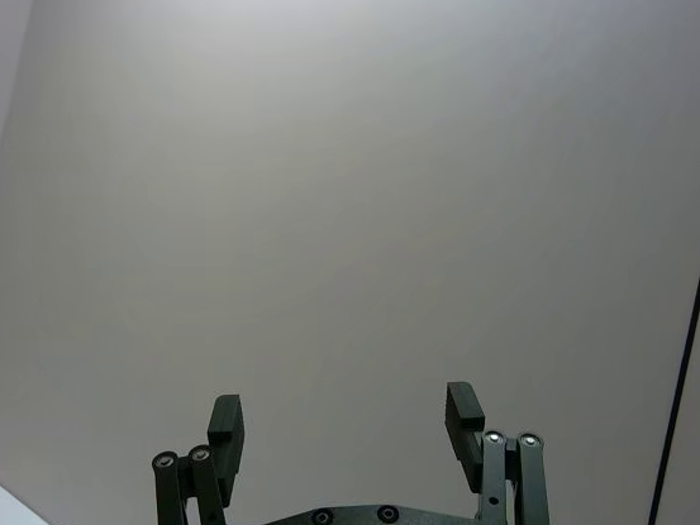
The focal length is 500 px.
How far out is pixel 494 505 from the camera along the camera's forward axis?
0.124m

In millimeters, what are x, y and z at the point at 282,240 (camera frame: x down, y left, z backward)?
(-23, 71, -521)

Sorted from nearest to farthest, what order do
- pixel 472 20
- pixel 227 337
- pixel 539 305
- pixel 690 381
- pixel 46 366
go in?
1. pixel 690 381
2. pixel 539 305
3. pixel 472 20
4. pixel 227 337
5. pixel 46 366

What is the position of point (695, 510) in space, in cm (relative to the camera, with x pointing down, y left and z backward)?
(16.6, -23.0, -34.1)

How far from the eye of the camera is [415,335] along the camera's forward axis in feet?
1.461

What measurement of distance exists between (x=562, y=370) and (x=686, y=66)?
0.786ft

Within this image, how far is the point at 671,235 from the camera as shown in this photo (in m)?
0.360

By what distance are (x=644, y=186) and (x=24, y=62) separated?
0.870 m

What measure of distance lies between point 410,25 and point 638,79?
0.203 metres

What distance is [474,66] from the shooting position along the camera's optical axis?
438mm

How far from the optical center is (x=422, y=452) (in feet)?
1.421

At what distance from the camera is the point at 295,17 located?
53.0cm

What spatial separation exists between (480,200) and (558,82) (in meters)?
0.111

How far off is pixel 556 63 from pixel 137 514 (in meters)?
0.652

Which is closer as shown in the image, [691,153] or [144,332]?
[691,153]

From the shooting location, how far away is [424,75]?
0.459m

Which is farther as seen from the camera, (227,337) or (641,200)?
(227,337)

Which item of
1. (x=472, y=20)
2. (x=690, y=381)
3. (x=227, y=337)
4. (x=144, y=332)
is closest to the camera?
(x=690, y=381)

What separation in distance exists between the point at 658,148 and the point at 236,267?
15.89 inches

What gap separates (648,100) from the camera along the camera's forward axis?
37.4cm

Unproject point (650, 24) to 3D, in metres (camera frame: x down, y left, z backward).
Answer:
(-0.179, -0.225, -0.377)

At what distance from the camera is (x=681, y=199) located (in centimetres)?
35.9
